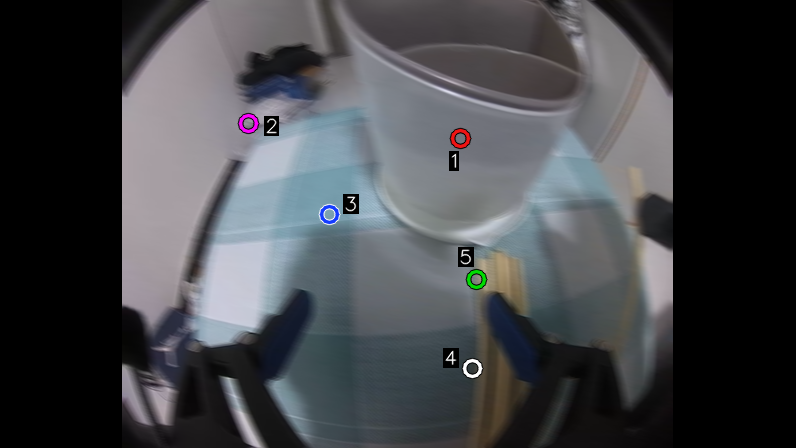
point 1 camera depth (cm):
6.4
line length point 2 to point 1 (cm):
126.8
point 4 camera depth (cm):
10.0
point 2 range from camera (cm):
82.8
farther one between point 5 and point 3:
point 3
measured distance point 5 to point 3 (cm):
11.6
